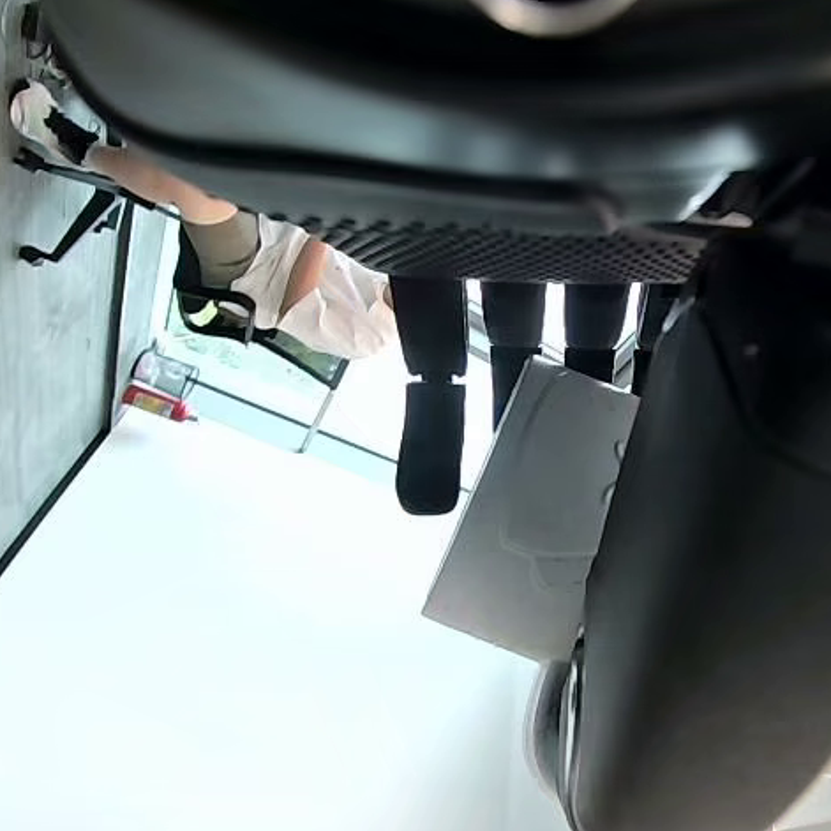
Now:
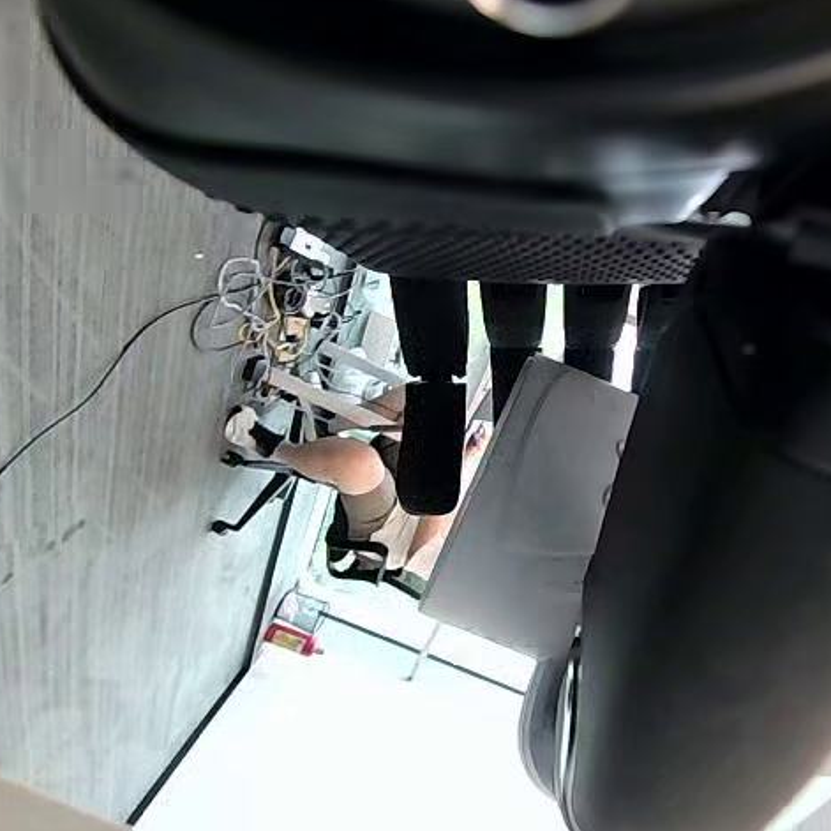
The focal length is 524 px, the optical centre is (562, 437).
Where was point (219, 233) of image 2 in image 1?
out of view
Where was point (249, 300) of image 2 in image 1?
out of view
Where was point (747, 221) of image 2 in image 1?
on the gripper
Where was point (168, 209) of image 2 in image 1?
out of view
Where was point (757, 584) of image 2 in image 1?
on the gripper
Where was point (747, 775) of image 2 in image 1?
on the gripper
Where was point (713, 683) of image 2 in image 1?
on the gripper
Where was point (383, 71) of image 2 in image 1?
on the gripper
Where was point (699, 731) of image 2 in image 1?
on the gripper
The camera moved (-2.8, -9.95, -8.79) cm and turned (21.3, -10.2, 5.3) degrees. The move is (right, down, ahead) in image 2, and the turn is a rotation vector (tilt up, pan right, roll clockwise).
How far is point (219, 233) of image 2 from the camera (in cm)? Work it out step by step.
Same point in image 1: out of view, so can't triangulate
Estimated depth ≈ 127.6 cm
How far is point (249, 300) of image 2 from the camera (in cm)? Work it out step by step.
Same point in image 1: out of view, so can't triangulate
Estimated depth ≈ 151.3 cm
